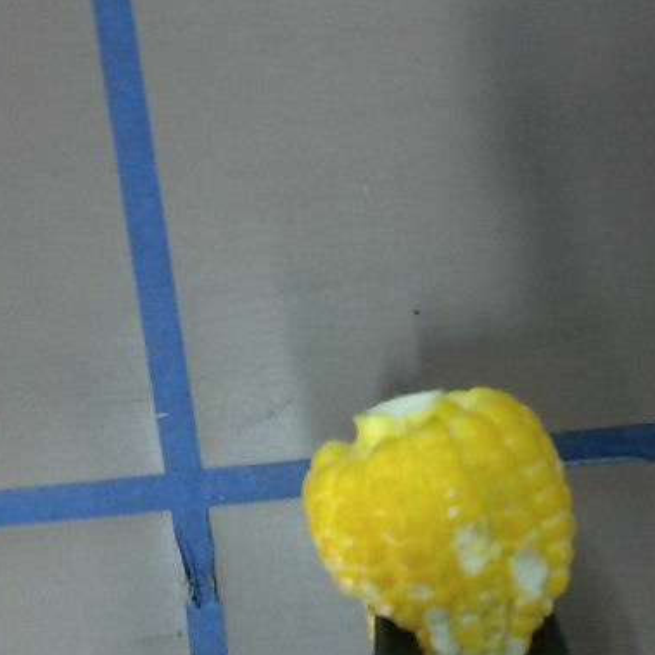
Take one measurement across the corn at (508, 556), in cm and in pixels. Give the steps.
Physical size ~ 3.7 cm
Endpoints: (389, 618), (573, 523)
Size in the image = sqrt((573 - 389)**2 + (618 - 523)**2) = 207 px
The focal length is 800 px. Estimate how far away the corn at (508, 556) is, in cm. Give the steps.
Depth = focal length * physical size / size in the image = 800 * 3.7 / 207 = 14.3 cm
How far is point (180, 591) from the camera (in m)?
0.21
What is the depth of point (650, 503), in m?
0.20
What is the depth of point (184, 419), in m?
0.21
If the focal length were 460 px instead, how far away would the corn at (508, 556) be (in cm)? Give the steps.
Depth = focal length * physical size / size in the image = 460 * 3.7 / 207 = 8.2 cm
